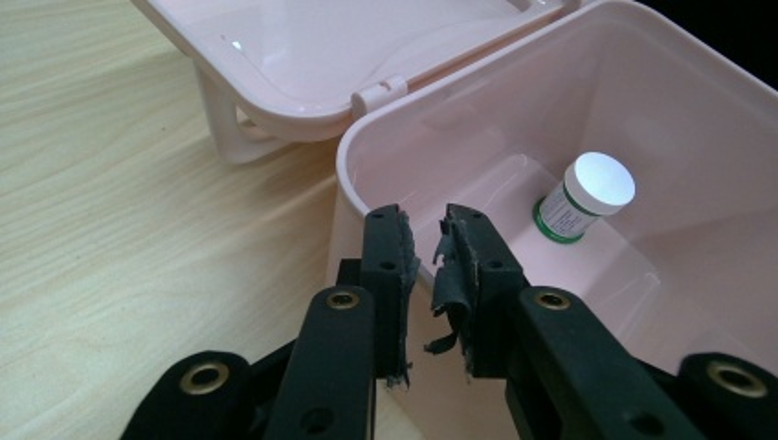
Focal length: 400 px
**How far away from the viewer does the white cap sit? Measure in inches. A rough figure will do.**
10 inches

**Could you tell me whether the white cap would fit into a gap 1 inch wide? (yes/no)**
no

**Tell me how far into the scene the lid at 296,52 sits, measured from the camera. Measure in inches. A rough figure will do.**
8 inches

